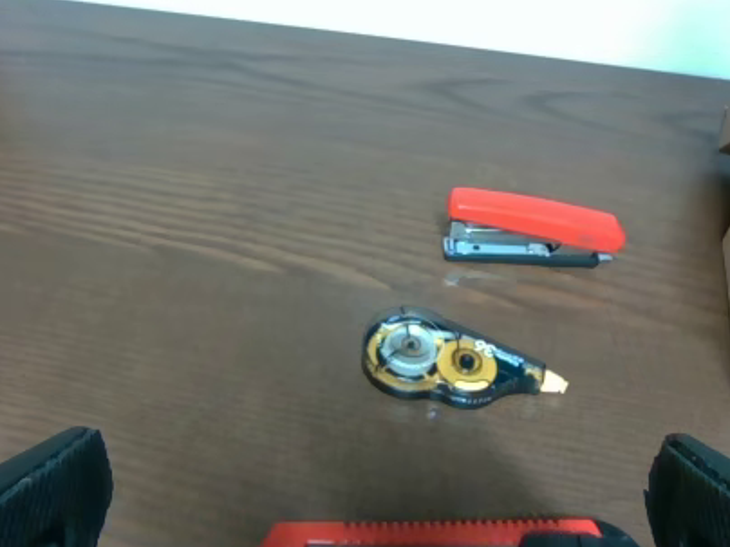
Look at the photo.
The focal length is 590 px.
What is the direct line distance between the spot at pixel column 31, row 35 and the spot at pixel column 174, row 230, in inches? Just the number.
13.5

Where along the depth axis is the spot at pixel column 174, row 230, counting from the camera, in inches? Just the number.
14.1

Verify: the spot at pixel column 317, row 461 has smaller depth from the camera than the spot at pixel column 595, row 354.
yes

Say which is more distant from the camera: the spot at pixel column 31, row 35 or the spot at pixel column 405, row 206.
spot at pixel column 31, row 35

